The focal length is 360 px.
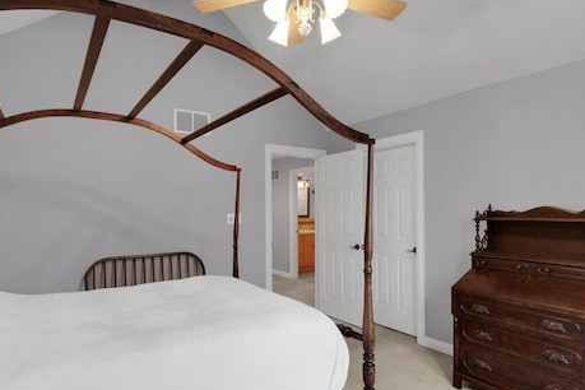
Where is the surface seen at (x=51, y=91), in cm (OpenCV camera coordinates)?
(-204, -87, 295)

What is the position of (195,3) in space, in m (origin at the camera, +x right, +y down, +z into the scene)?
(-0.55, -1.07, 2.02)

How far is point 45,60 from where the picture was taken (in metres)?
2.93

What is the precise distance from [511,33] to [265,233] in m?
2.80

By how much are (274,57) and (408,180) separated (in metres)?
2.01

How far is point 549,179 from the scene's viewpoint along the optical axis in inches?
109

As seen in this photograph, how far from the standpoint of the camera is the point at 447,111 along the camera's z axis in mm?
3437

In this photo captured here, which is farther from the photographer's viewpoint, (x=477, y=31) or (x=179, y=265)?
(x=179, y=265)

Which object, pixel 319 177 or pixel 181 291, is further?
pixel 319 177

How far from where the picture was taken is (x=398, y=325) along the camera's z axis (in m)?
3.86

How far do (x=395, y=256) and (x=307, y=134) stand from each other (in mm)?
1818

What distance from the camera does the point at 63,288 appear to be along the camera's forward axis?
2.92m

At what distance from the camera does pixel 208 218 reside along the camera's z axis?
3.67 m

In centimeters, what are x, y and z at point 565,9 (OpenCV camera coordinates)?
(174, -118, 242)

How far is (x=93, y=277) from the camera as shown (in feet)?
9.89

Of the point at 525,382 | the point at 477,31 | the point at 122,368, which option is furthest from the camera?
the point at 477,31

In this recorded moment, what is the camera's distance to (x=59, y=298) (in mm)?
1969

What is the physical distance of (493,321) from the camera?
2514 mm

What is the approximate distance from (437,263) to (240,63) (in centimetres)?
295

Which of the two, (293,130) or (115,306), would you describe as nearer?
(115,306)

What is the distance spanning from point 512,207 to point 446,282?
895 mm

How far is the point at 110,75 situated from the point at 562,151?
3.74 metres

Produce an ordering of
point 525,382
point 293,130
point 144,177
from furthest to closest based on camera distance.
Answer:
point 293,130 → point 144,177 → point 525,382
